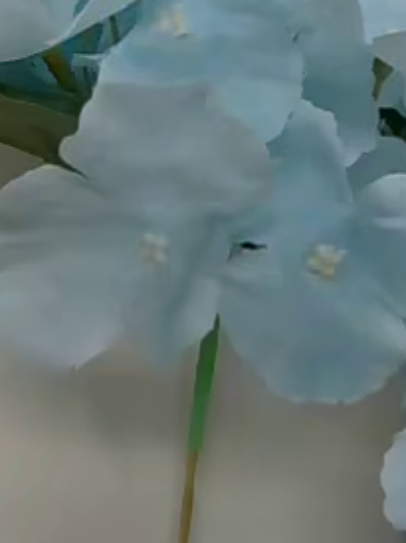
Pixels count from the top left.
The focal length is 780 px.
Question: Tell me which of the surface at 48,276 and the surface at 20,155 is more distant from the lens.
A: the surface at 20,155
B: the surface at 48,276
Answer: A

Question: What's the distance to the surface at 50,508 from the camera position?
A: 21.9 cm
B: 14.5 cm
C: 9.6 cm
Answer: A

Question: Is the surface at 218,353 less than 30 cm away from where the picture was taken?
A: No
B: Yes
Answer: B

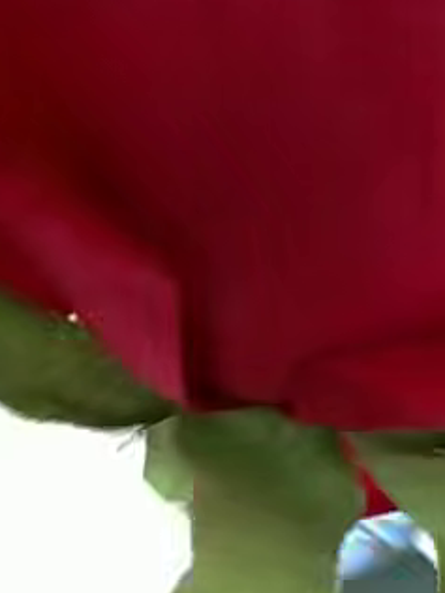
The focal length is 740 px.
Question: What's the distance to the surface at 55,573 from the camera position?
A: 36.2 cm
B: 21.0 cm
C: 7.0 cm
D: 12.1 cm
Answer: A

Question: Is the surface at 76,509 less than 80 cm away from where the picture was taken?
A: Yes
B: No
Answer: A

